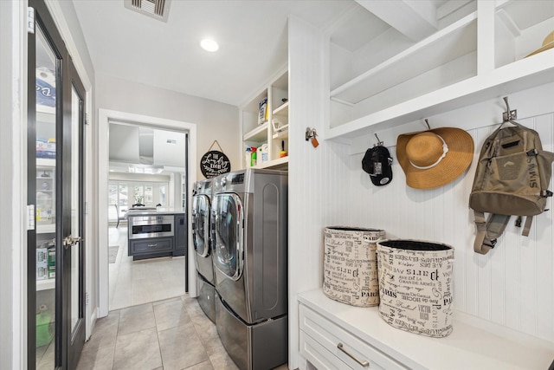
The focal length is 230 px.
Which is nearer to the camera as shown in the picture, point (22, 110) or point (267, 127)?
point (22, 110)

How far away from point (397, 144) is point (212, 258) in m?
1.80

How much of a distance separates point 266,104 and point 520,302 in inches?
98.6

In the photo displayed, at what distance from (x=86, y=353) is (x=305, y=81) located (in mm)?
2737

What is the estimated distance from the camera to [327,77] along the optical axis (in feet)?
6.15

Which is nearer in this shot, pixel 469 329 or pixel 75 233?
pixel 469 329

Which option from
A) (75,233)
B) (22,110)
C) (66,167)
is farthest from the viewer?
(75,233)

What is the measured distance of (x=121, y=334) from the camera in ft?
6.95

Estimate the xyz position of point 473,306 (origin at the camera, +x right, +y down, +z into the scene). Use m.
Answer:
(1.08, 0.67, 1.29)

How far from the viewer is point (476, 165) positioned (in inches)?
50.7

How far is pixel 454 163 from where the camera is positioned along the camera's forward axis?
134 cm

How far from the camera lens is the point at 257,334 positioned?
1598 millimetres

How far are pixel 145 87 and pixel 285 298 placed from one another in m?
2.70

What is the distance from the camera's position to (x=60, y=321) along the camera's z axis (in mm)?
1315

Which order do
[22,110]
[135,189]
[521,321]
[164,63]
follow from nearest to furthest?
[22,110] → [521,321] → [164,63] → [135,189]

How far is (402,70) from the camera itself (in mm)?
1546

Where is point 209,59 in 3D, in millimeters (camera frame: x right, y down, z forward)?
(-638, -1194, 2232)

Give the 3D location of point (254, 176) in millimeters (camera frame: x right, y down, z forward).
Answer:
(-158, -60, 1618)

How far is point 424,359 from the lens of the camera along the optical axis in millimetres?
983

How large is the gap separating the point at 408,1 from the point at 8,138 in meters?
1.91

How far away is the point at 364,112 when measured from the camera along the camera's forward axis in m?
1.94

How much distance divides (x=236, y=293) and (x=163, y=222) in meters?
3.77

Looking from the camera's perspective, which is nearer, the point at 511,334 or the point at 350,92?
the point at 511,334
